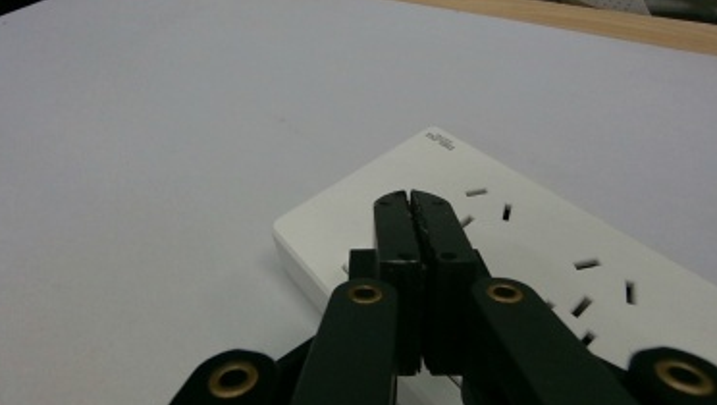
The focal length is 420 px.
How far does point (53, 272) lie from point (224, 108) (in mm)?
125

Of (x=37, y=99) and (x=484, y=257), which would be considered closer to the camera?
(x=484, y=257)

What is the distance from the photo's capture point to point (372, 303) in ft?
0.220

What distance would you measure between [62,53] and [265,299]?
1.030ft

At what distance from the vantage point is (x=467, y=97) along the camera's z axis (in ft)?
0.780

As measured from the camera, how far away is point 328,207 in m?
0.155

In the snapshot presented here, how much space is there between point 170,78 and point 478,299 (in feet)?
0.946

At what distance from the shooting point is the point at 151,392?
0.139m

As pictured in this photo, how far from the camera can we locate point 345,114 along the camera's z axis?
0.781ft

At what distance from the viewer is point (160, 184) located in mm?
212

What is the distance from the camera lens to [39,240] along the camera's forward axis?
0.637ft

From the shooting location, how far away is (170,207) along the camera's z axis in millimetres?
200

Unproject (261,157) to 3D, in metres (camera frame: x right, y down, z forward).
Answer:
(-0.050, -0.024, 0.219)

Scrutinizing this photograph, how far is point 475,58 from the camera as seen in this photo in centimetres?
26.8

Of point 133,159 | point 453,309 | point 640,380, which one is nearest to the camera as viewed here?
point 640,380

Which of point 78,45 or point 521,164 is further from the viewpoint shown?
point 78,45

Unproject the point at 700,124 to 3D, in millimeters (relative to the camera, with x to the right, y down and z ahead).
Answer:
(171, -39, 201)

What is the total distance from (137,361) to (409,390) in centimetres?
10.5

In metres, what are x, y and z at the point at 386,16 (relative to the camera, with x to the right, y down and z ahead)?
(0.022, -0.147, 0.327)

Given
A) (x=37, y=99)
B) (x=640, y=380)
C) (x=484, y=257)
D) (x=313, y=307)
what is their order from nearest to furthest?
(x=640, y=380), (x=484, y=257), (x=313, y=307), (x=37, y=99)

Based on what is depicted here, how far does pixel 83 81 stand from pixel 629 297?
347mm

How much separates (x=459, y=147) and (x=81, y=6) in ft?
1.414

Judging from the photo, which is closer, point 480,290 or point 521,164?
point 480,290
